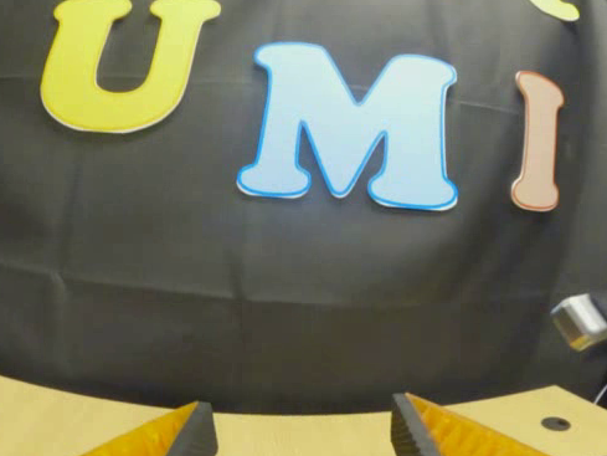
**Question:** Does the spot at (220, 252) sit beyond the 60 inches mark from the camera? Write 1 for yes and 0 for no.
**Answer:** 0

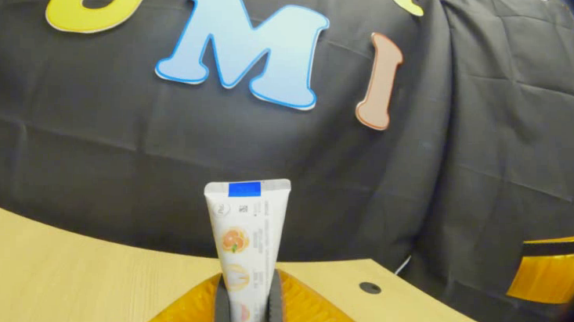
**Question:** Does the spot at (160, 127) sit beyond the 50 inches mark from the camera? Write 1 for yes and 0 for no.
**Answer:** 0

